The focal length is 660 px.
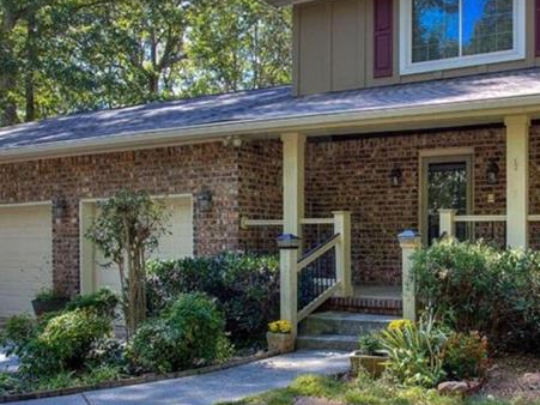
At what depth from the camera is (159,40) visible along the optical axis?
24.5 metres

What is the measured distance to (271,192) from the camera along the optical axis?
10.4 m

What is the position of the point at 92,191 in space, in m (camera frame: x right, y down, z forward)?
(-2.77, -0.15, 11.60)

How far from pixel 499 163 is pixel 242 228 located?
156 inches

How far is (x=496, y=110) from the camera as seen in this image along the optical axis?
23.6 ft

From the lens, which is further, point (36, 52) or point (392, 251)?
point (36, 52)

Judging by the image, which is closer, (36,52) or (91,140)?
(91,140)

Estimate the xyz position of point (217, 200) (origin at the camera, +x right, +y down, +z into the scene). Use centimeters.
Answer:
(-71, -1, 1002)

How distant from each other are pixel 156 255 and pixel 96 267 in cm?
123

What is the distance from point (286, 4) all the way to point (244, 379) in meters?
7.53

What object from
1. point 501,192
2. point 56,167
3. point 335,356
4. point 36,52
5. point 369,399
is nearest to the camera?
point 369,399

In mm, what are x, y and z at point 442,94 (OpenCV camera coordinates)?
(2194, -1380, 8302)

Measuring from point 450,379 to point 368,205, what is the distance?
5.50 m

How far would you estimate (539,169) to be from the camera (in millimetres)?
9347

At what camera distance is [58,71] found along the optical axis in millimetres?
21766

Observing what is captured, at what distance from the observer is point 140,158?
1106 centimetres

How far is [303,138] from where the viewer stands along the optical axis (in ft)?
30.3

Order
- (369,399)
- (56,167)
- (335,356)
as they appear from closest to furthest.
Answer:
(369,399) → (335,356) → (56,167)

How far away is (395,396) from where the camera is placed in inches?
211

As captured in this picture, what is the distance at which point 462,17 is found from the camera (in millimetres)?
9995

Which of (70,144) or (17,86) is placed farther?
(17,86)

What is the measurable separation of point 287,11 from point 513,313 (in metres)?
19.1

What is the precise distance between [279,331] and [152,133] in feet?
12.3
